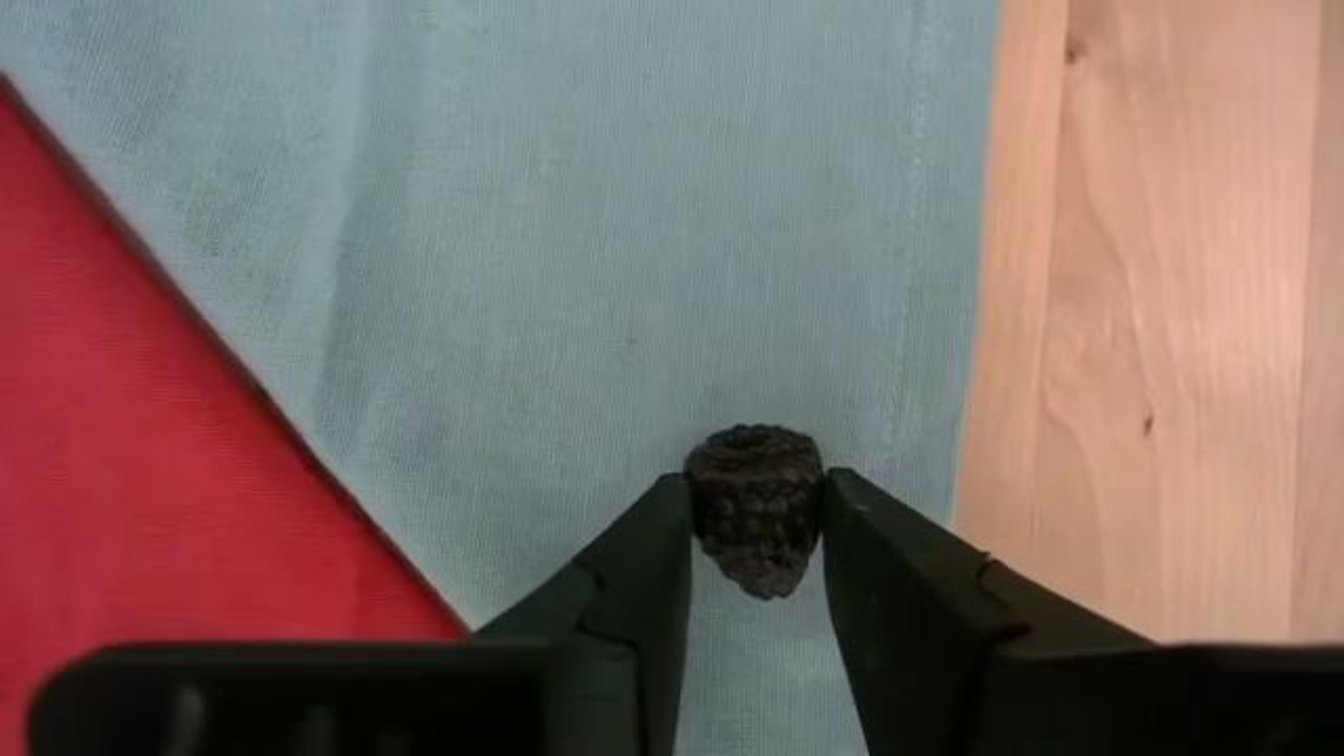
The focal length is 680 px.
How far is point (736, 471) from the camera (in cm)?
10.0
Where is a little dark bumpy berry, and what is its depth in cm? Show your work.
Pixel: (754, 507)
Edges: (754, 425), (754, 595)
Span in the image = 595 − 425 = 170 px
Real span ≈ 2.6 cm
Depth = focal length × real span / span in the image = 680 × 2.6 / 170 = 10.4 cm
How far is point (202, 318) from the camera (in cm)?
10.9
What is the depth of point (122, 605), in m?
0.104
